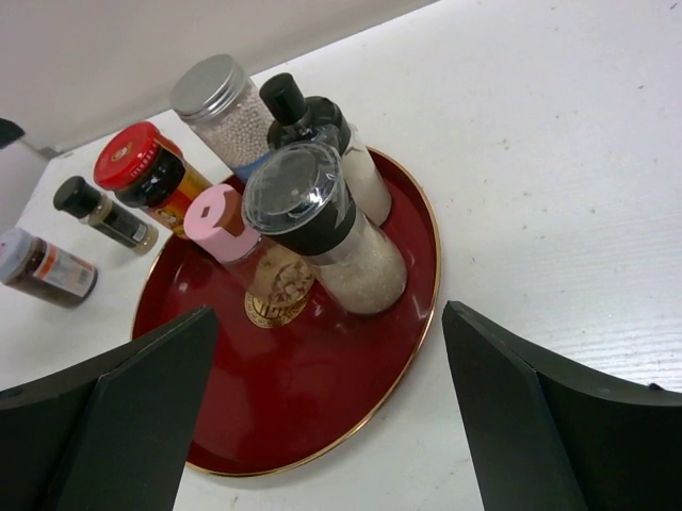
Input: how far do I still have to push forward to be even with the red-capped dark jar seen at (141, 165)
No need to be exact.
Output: 18 cm
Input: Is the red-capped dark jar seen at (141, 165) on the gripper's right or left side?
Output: Left
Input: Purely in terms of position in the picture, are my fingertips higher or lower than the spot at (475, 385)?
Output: Higher
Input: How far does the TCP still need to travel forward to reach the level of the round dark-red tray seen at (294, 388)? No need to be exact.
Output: 5 cm
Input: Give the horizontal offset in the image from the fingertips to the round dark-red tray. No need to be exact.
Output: 3 cm to the left
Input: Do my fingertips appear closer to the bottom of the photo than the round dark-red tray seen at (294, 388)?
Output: No
